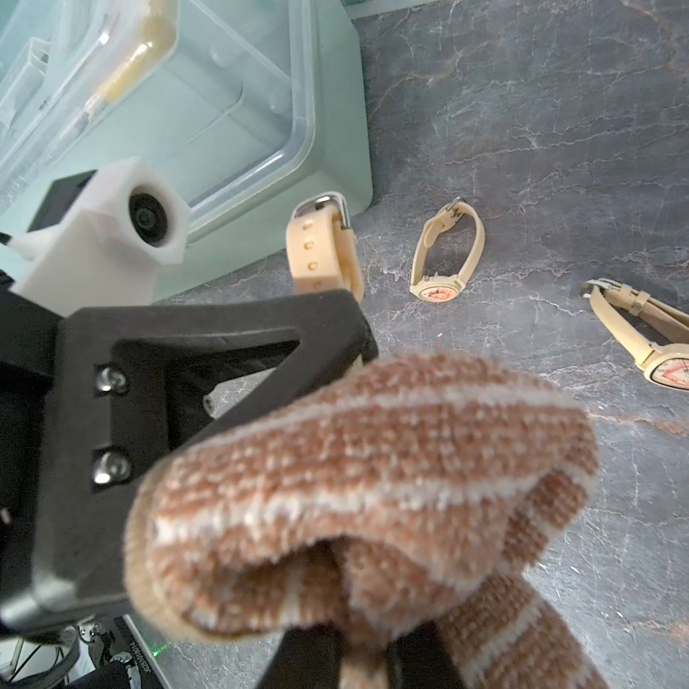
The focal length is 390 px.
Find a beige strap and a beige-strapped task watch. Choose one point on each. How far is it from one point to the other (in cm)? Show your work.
Beige strap: pixel (442, 221), depth ≈ 30.8 cm
Beige-strapped task watch: pixel (687, 364), depth ≈ 20.3 cm
Gap across the image ≈ 14.5 cm
Depth gap = 30.8 - 20.3 = 10.5 cm
Straight-line distance = √(gap across the image² + depth gap²) = √(14.5² + 10.5²) = 17.9 cm
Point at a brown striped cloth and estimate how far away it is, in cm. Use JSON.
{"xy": [370, 513], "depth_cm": 5.9}
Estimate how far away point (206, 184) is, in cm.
29.4
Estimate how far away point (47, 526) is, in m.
0.075
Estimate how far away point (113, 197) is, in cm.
13.5
